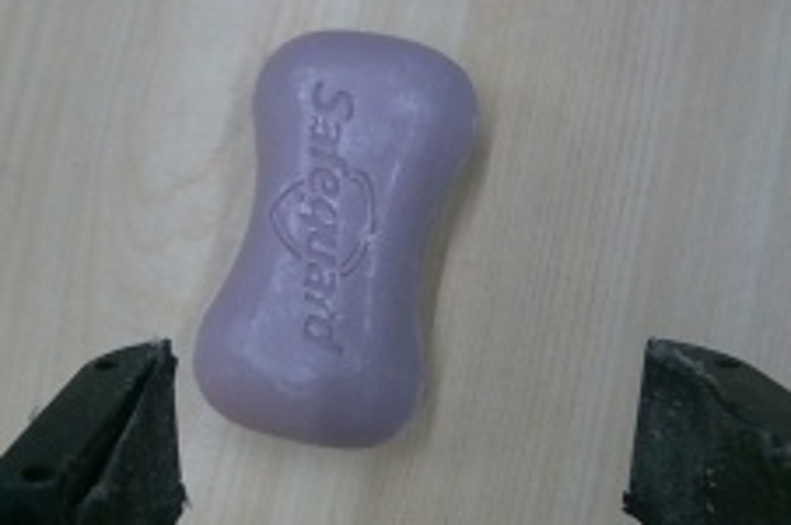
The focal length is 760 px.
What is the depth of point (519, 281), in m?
0.185
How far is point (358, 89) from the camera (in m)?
0.158
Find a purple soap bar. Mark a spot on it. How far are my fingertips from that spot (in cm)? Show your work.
Where the fingertips would meet: at (411, 386), depth ≈ 11.4 cm
Purple soap bar: at (306, 362), depth ≈ 15.5 cm
Forward = object depth - fingertip depth = 15.5 - 11.4 = 4.1 cm
Right of the fingertips ≈ -1.8 cm
Down from the fingertips ≈ -0.2 cm
Straight-line distance = √(forward² + right² + down²) = √(4.1² + (-1.8)² + (-0.2)²) = 4.5 cm
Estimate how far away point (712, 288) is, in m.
0.181
